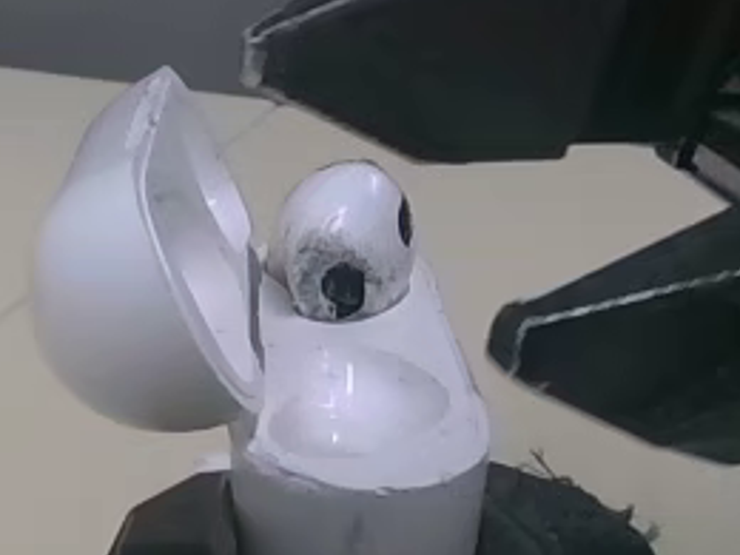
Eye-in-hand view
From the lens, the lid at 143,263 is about 8.1 centimeters away.
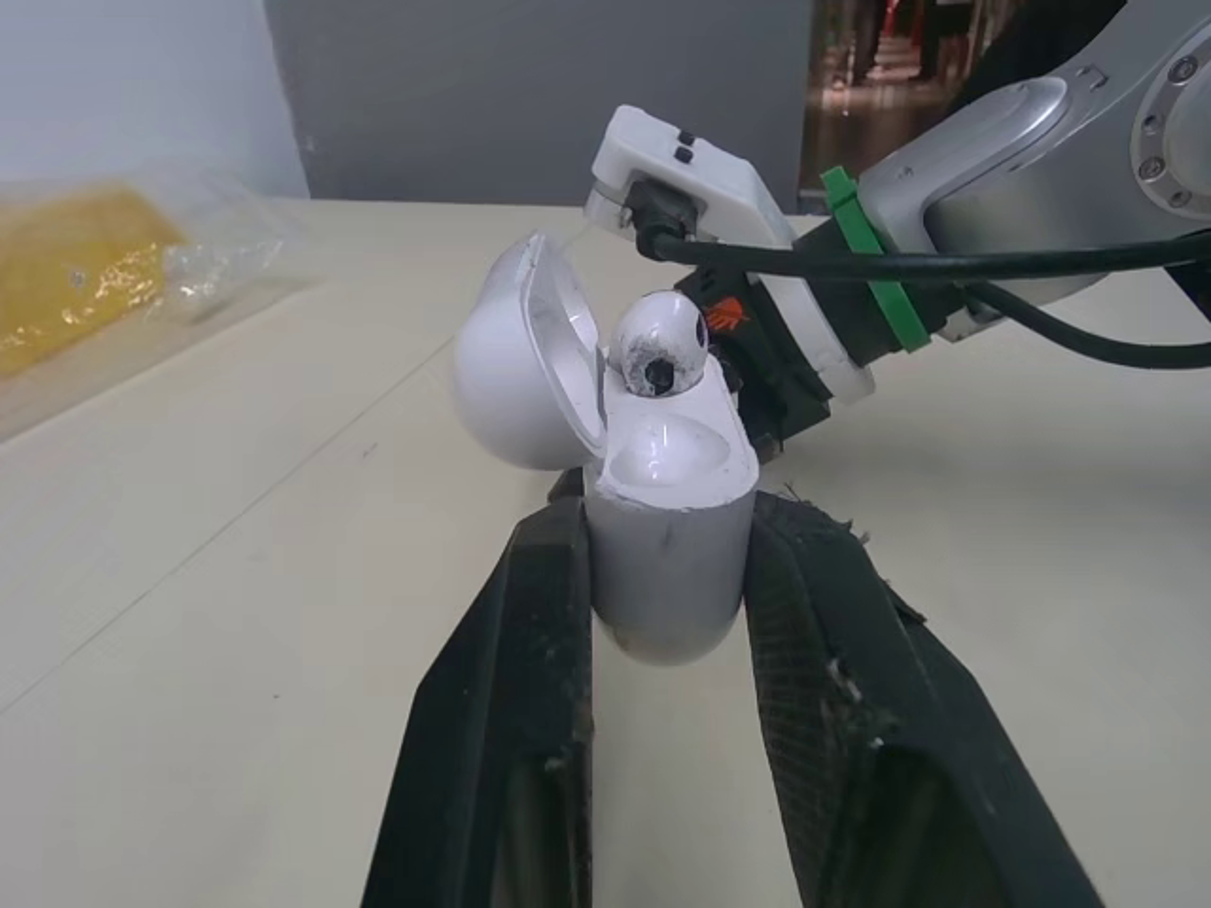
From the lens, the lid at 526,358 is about 8.8 centimeters away.
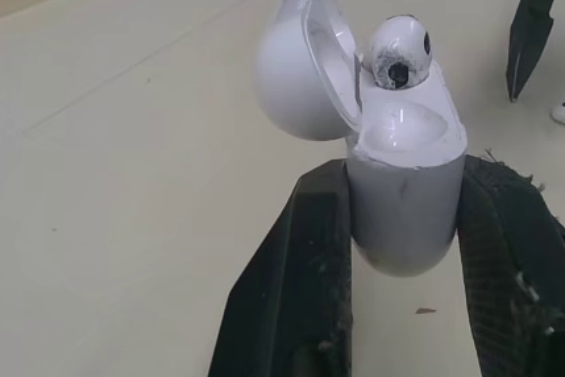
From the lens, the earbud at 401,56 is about 9.2 centimeters away.
